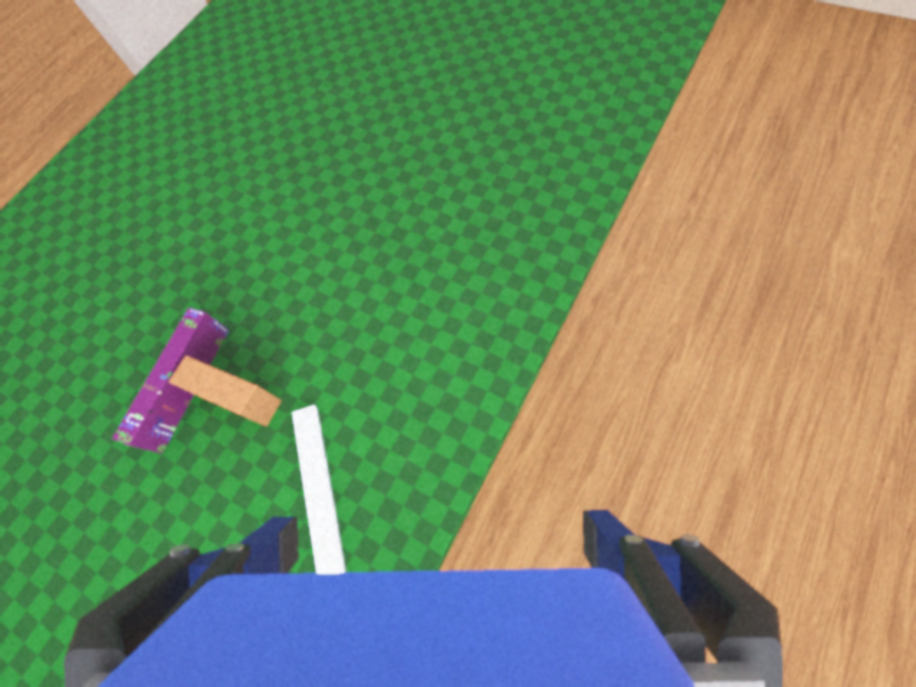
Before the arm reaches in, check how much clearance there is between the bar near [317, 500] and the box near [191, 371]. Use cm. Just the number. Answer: 1.8
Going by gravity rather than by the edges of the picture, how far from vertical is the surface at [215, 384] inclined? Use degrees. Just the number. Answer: 90
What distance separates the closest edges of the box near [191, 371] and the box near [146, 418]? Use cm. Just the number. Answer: 0.7
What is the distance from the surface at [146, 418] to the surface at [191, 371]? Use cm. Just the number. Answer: 5.1
